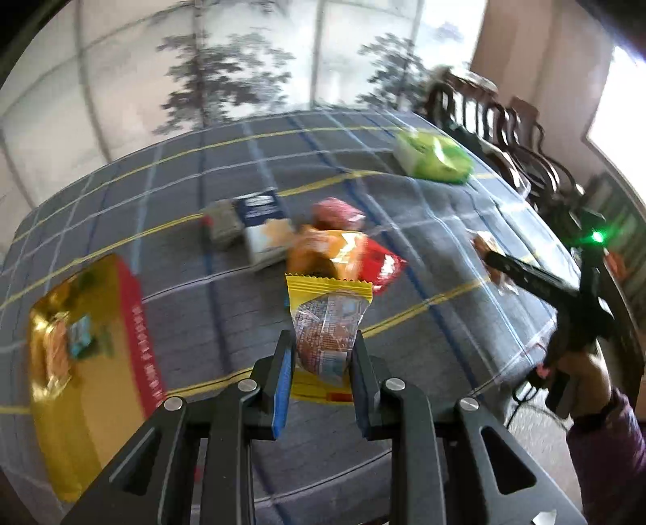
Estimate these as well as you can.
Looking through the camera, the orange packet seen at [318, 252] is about 9.0 inches away.
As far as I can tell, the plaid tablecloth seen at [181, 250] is 10.6 inches from the camera.
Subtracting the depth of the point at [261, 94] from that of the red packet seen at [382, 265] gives -22.6 inches.
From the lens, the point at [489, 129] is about 48.5 inches away.
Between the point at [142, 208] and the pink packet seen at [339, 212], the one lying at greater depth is the point at [142, 208].
